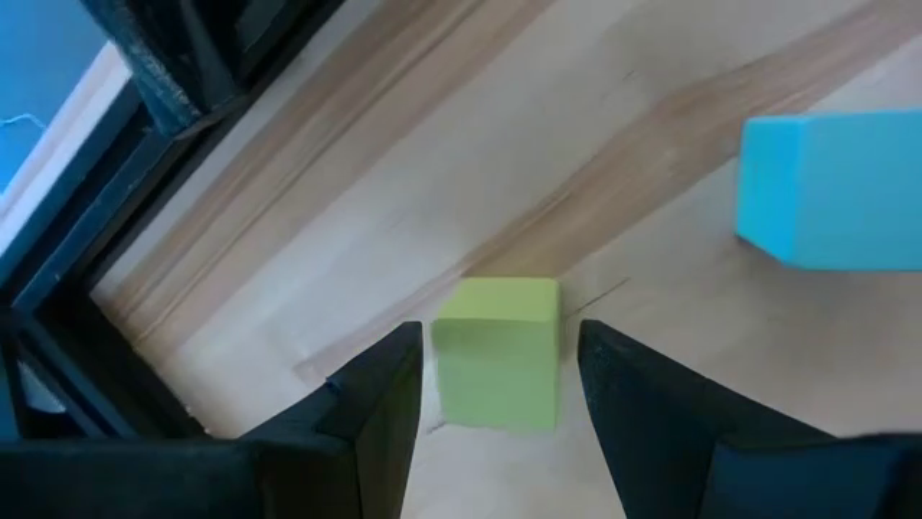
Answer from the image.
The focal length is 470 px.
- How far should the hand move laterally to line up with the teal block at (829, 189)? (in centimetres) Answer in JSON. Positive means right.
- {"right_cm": 5.7}
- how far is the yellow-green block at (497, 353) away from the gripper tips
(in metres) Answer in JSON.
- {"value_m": 0.003}
